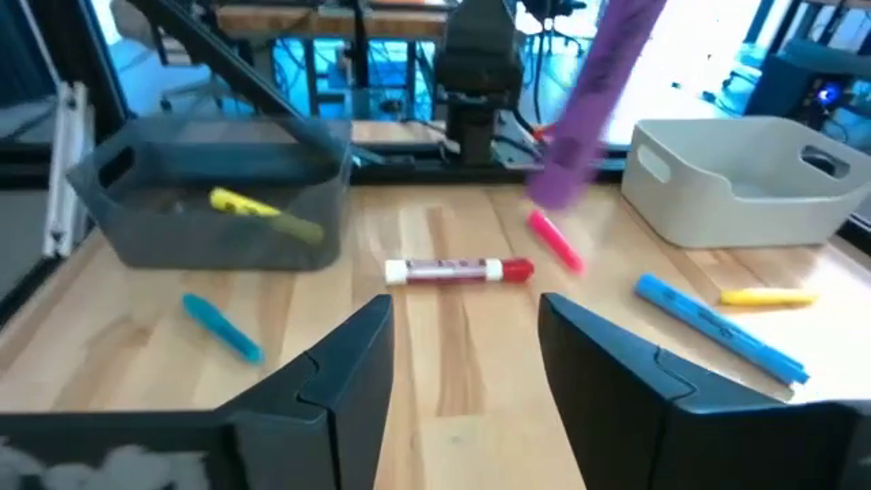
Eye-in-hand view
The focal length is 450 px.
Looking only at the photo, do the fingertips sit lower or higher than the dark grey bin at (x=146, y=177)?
Lower
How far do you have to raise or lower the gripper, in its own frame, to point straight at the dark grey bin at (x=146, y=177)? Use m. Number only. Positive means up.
-0.033
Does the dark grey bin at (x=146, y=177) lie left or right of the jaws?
left
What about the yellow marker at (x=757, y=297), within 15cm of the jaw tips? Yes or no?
No
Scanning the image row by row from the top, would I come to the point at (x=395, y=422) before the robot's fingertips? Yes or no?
No
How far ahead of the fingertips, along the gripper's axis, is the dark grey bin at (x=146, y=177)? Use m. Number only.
0.307
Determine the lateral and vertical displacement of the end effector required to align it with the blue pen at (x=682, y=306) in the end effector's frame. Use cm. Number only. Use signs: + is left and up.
-17.8, -10.8
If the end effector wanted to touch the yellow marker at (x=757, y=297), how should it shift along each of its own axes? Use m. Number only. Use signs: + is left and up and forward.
-0.250, -0.111, 0.220
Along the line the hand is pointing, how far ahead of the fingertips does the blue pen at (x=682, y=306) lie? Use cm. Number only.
19.9
